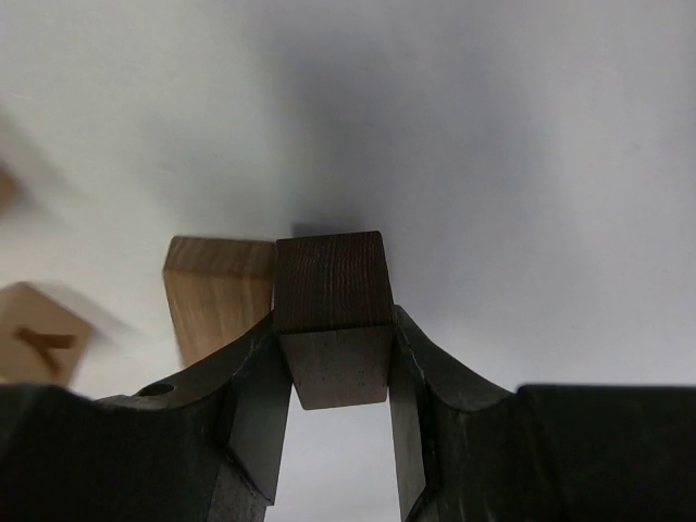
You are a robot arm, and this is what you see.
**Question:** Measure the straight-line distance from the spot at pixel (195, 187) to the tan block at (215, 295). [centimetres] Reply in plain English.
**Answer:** About 3.1 cm, straight-line.

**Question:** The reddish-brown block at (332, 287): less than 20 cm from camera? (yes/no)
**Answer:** yes

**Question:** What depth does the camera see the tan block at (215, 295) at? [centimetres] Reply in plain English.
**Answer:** 12.4 cm.

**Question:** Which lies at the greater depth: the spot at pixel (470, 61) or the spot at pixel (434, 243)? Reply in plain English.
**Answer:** My answer is the spot at pixel (434, 243).

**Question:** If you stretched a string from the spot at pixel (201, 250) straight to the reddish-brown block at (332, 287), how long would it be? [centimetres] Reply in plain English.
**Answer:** Just about 4.3 cm.

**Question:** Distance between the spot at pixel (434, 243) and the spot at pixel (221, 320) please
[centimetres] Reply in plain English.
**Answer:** The distance is about 7.1 cm.

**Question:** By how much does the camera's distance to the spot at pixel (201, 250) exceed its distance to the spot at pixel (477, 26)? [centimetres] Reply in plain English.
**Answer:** The spot at pixel (201, 250) sits 3.4 cm further back.

